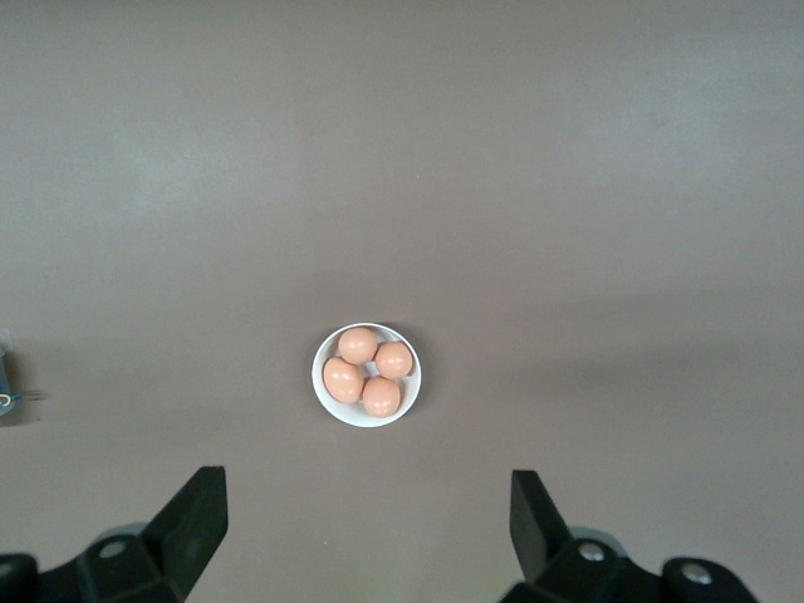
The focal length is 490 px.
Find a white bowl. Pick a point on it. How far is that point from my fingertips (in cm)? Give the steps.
Where the fingertips would meet: at (372, 480), depth ≈ 16.4 cm
White bowl: at (349, 413), depth ≈ 54.5 cm
Forward = object depth − fingertip depth = 54.5 − 16.4 = 38.1 cm
Right of the fingertips ≈ -5.1 cm
Down from the fingertips ≈ 6.4 cm
Distance = √(forward² + right² + down²) = √(38.1² + (-5.1)² + 6.4²) = 39.0 cm
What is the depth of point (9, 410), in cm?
57.3
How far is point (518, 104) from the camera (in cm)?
52.0
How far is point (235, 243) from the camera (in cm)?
55.1
